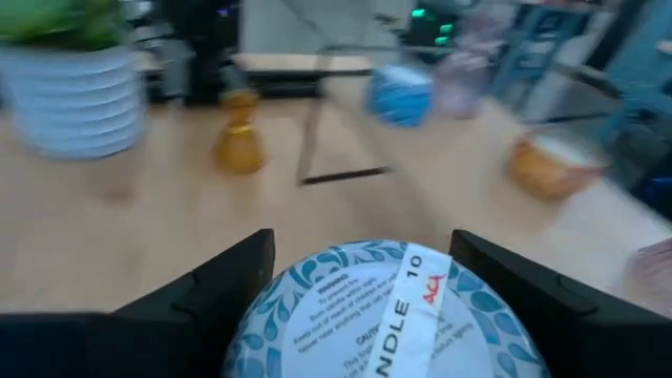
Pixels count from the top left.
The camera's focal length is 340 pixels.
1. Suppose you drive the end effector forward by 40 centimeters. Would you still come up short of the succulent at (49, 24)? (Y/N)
N
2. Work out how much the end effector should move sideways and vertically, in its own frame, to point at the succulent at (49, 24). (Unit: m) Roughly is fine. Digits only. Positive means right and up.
(-0.29, 0.09)
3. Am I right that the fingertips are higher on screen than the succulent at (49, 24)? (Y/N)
N
